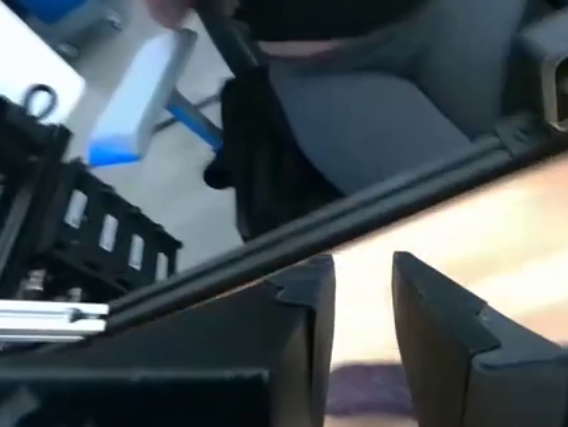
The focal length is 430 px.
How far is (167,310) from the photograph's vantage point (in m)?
0.277

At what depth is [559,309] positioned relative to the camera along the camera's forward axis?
0.551ft

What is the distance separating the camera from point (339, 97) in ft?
1.729

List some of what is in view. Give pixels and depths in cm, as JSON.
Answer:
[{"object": "eggplant", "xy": [361, 390], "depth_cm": 18.4}]

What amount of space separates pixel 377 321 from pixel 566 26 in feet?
0.519

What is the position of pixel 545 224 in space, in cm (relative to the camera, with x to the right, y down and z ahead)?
(12.4, 0.5, 19.1)

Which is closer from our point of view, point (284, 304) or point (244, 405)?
point (244, 405)

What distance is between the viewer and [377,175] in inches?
19.21

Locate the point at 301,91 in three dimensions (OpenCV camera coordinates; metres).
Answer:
(0.023, -0.159, 0.551)

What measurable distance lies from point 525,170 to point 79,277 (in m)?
0.331

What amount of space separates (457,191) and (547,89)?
6.7cm

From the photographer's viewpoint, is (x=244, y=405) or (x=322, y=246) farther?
(x=322, y=246)

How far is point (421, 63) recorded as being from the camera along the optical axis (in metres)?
0.477

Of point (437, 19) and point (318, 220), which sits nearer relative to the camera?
point (318, 220)

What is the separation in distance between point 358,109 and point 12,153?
35.6cm

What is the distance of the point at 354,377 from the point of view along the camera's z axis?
18.8cm

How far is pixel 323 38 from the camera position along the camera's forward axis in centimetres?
49.7

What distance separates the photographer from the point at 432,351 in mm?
70
